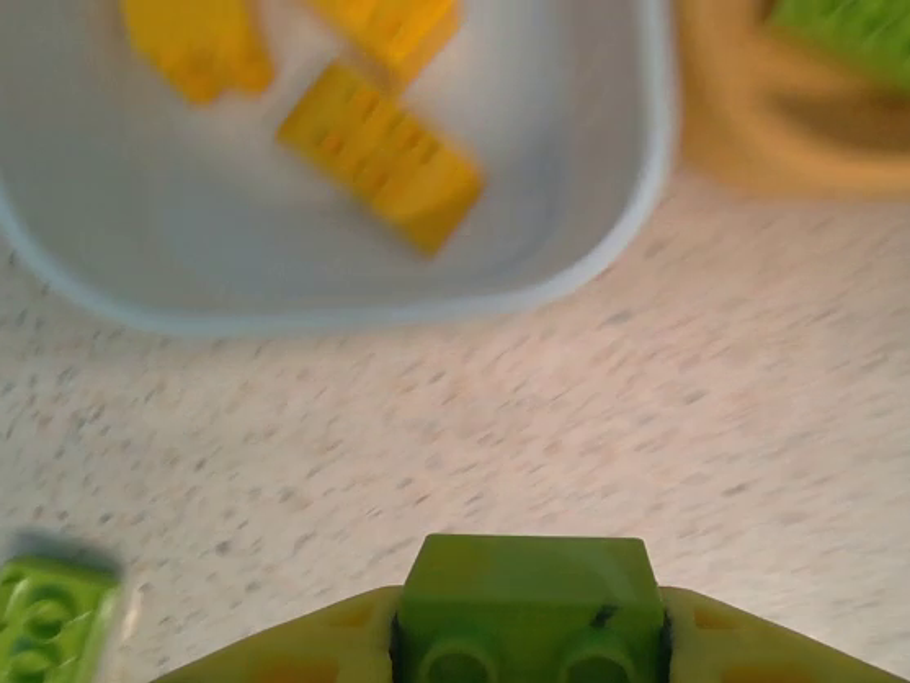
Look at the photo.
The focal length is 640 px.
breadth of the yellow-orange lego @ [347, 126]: 3.0 centimetres.
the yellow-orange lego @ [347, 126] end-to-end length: 5.9 centimetres.
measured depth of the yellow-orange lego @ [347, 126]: 19.2 centimetres.
